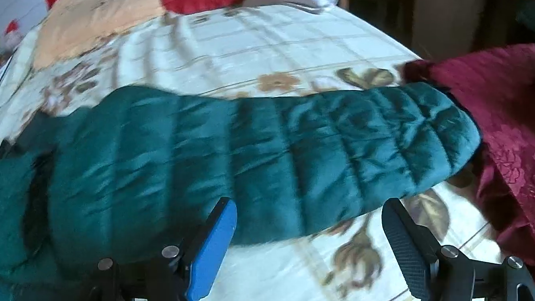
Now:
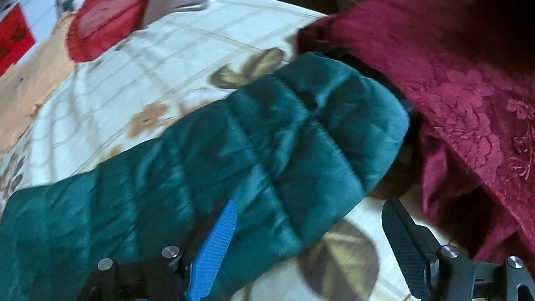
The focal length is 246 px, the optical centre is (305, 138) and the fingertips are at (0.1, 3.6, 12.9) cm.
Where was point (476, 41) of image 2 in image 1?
[524, 110]
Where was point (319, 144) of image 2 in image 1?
[431, 137]
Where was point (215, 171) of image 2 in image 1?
[364, 133]
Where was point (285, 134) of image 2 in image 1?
[410, 126]
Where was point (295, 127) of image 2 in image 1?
[416, 124]
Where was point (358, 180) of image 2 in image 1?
[450, 164]
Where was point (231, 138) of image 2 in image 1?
[375, 117]
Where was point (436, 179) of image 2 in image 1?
[486, 182]
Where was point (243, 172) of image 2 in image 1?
[382, 139]
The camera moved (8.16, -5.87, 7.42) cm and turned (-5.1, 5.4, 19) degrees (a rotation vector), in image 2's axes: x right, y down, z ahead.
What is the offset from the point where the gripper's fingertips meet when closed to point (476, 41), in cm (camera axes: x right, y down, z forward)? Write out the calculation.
Same point in image 1: (524, 110)
Lens distortion: too large to triangulate
Estimated depth ≈ 18.7 cm
Right of the camera ≈ 17.0 cm
Down from the camera ≈ -9.7 cm
Offset = (right, down, depth) - fingertips = (17.0, -9.7, 18.7) - (0.1, 3.6, 12.9) = (16.9, -13.3, 5.8) cm
Would closing now pinch that exact spot? no
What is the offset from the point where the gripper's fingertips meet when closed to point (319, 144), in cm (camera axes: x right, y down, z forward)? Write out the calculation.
Same point in image 1: (431, 137)
Lens distortion: too large to triangulate
Estimated depth ≈ 14.6 cm
Right of the camera = (x - centre x) * depth / focal length = (319 - 305) * 14.6 / 246 = 0.8 cm
Down from the camera = (y - centre y) * depth / focal length = (144 - 138) * 14.6 / 246 = 0.4 cm
Offset = (right, down, depth) - fingertips = (0.8, 0.4, 14.6) - (0.1, 3.6, 12.9) = (0.7, -3.2, 1.7) cm
Would closing now pinch that exact spot? no
